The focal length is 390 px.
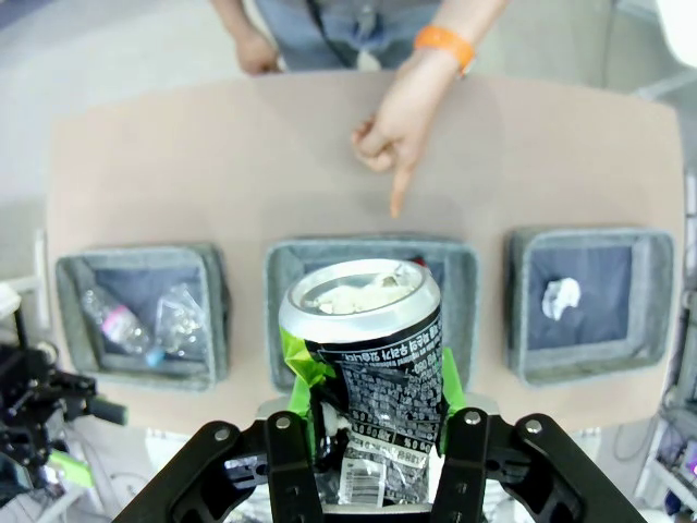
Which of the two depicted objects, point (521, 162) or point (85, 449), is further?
point (85, 449)

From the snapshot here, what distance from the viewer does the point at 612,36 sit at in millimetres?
1286

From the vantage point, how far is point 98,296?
22.85 inches

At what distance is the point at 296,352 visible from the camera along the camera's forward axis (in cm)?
11.5

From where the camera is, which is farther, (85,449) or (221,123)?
(85,449)

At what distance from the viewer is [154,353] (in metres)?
0.592

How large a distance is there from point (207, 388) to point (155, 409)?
0.591ft

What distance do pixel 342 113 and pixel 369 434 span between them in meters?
0.534

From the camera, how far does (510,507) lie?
2.489 feet

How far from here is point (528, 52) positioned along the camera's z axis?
1334 millimetres

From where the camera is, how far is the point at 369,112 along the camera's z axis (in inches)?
22.24

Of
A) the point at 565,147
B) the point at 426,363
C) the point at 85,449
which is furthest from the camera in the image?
the point at 85,449

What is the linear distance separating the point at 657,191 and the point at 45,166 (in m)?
2.243

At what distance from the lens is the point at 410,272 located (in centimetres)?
12.3

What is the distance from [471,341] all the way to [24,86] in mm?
2366

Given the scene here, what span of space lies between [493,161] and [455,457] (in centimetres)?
55.2

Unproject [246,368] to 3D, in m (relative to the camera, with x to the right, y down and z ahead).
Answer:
(-0.160, 0.160, 0.624)

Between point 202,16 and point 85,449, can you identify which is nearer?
point 202,16

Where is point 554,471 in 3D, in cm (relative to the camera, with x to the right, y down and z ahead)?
(5.2, 5.0, 8.1)

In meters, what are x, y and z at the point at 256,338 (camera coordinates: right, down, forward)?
(-0.140, 0.107, 0.616)

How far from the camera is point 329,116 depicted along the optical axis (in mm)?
569

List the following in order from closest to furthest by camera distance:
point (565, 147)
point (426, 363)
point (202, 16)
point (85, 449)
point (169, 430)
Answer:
point (426, 363)
point (565, 147)
point (169, 430)
point (202, 16)
point (85, 449)

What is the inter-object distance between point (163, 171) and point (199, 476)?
23.76 inches
